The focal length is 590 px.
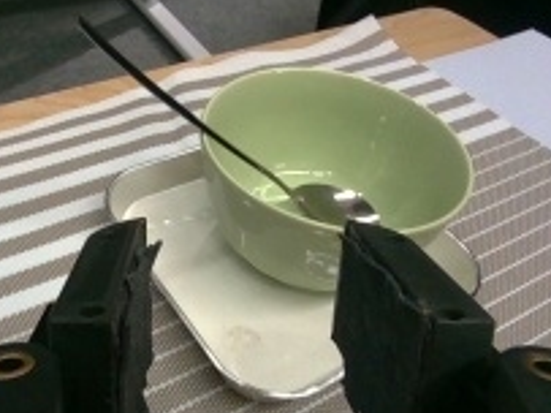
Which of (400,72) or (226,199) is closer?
(226,199)

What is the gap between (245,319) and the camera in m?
0.270

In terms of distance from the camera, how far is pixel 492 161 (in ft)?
1.336

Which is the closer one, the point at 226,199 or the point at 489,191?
the point at 226,199

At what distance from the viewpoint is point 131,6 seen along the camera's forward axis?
5.798 ft

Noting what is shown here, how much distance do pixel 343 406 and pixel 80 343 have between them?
0.198 m

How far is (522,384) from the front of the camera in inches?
2.75

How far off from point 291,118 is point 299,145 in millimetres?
16

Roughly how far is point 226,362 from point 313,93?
0.484ft

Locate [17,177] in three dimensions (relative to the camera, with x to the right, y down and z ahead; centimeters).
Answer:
(-14.3, -1.6, 31.2)

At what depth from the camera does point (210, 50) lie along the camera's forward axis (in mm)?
1658

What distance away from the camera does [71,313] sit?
0.073 meters

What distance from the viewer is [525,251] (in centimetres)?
34.8

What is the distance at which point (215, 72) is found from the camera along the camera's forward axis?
42.9 centimetres

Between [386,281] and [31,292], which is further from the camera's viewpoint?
[31,292]

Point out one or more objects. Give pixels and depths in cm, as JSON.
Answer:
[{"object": "spoon", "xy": [221, 139], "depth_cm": 26.2}]

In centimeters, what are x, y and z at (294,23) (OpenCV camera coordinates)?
(4.7, -55.3, 186.0)
